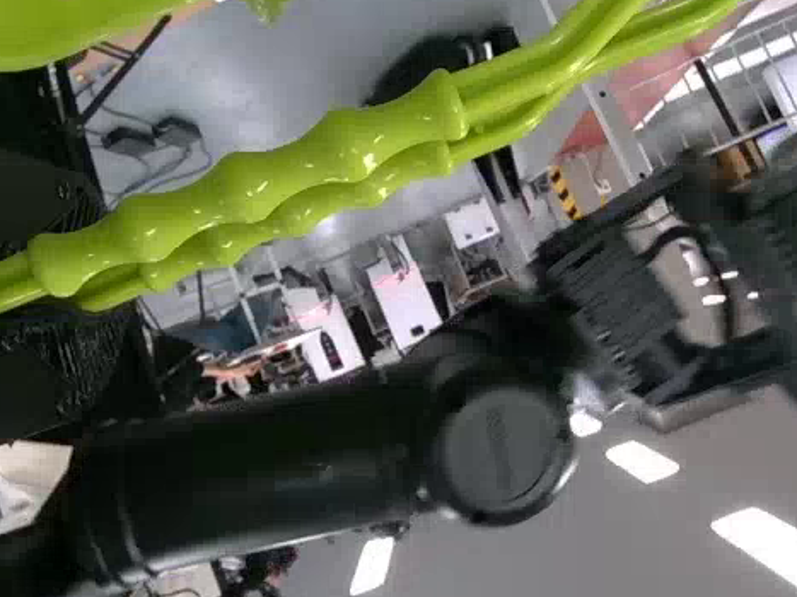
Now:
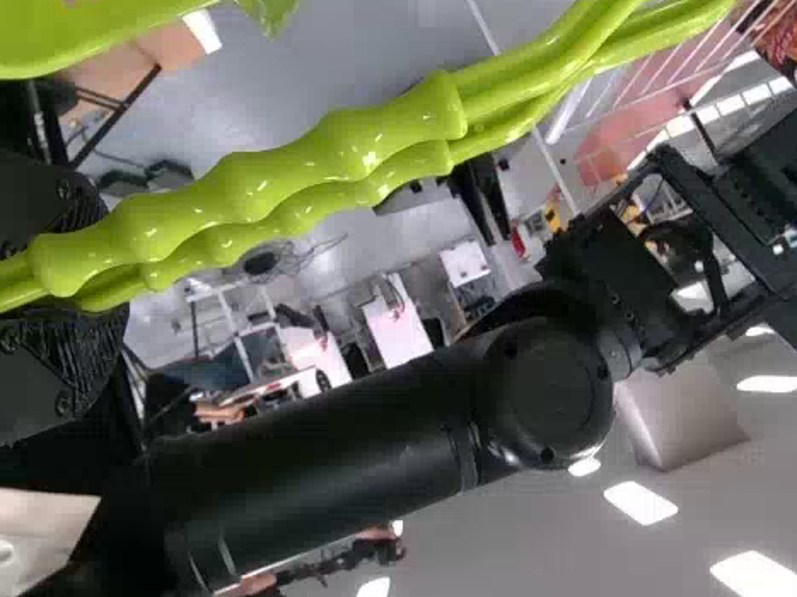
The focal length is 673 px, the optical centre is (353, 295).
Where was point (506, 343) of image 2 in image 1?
moved
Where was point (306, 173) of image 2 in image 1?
moved
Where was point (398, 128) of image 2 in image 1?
moved
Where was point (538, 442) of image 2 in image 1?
moved
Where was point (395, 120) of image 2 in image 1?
moved
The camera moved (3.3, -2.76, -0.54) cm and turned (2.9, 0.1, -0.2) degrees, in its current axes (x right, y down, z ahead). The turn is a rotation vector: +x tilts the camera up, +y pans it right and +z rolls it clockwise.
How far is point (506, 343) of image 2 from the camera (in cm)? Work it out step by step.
Same point in image 1: it moved, so can't triangulate
Depth ≈ 33.5 cm
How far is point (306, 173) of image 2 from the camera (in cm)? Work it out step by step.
Same point in image 1: it moved, so can't triangulate
Depth ≈ 14.9 cm
